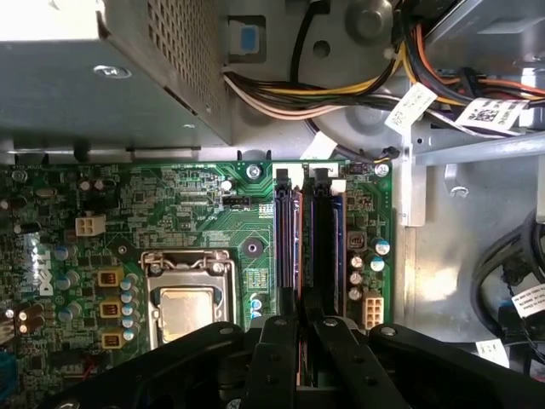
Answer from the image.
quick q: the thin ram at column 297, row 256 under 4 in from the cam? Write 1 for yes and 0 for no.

0

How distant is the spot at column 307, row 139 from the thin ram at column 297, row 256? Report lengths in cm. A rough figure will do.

7 cm

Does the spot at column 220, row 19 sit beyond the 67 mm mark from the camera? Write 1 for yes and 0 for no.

1

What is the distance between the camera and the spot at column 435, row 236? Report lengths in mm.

212 mm

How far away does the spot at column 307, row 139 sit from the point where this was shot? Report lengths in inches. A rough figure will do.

8 in

